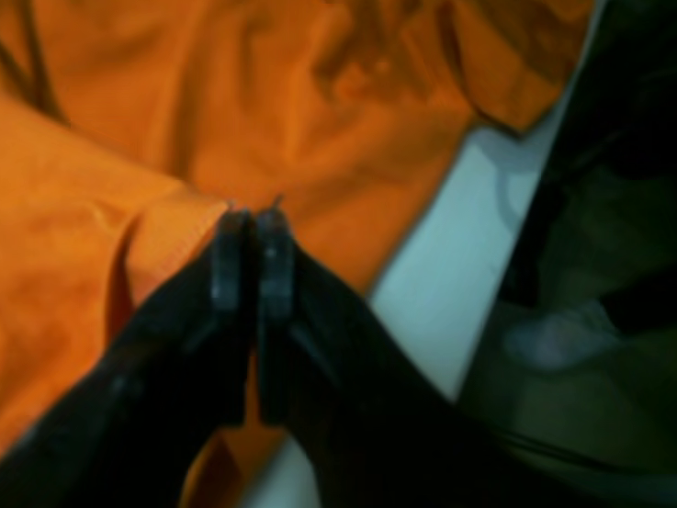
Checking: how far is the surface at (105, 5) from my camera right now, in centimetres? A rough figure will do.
27 cm or so.

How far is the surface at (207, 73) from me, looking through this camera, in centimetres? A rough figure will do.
About 27 cm from the camera.

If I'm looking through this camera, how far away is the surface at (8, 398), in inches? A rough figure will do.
About 7 in from the camera.

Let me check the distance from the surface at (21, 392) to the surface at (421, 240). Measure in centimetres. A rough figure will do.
Approximately 20 cm.

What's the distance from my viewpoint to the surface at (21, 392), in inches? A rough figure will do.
7 in, roughly.

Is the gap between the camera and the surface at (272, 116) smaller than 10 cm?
No

